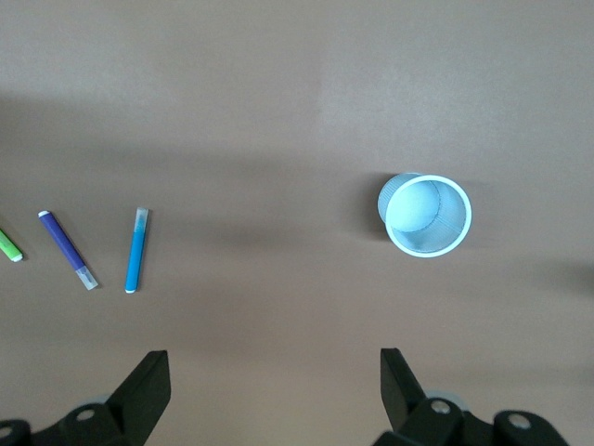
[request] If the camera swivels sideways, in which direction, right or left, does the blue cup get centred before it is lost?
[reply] Right
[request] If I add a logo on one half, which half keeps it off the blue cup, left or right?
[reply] Left
